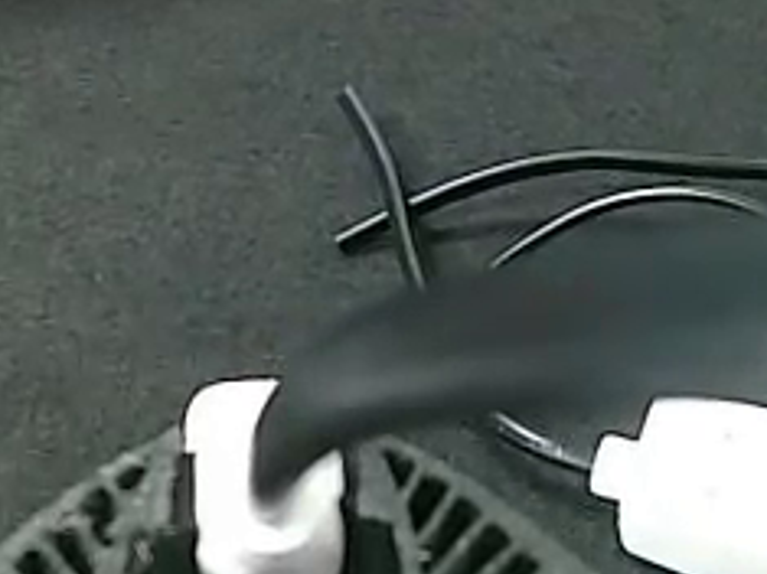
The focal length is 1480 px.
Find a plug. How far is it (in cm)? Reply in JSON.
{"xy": [252, 546], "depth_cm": 11.6}
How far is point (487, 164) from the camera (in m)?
0.34
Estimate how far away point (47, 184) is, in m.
0.37
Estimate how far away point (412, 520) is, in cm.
11.8
